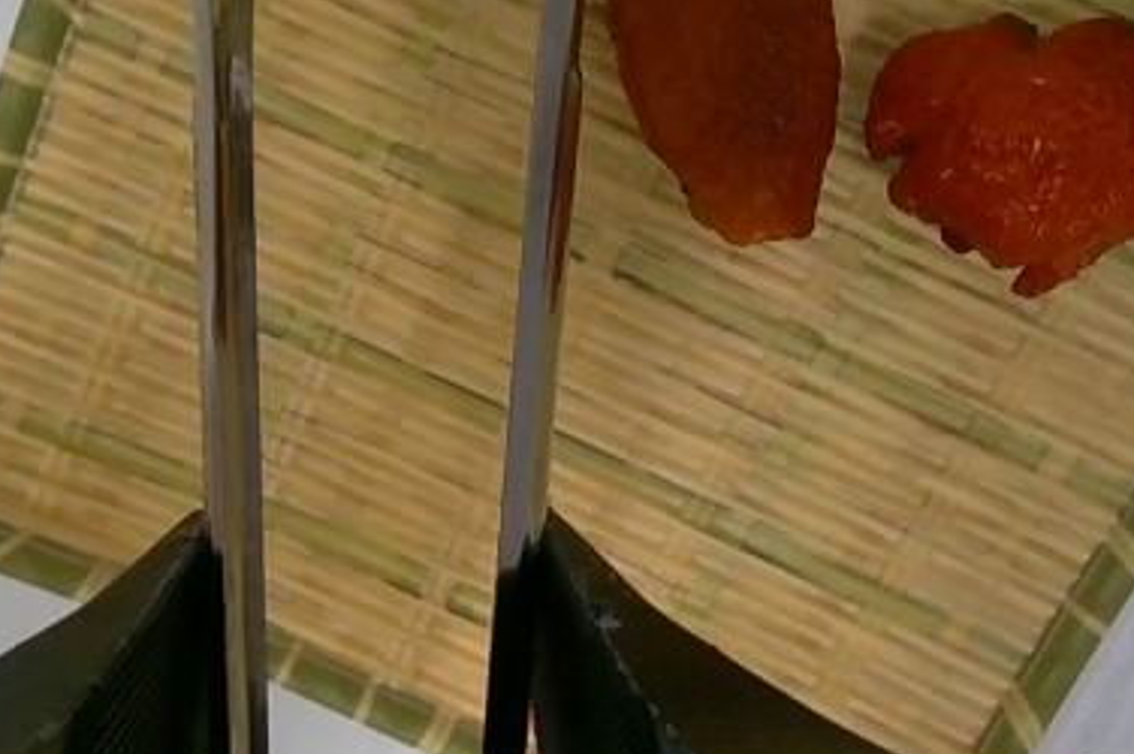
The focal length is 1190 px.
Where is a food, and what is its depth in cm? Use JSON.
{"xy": [1060, 149], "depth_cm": 16.2}
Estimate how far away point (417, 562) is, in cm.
21.7
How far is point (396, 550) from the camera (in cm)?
21.7
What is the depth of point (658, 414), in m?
0.206
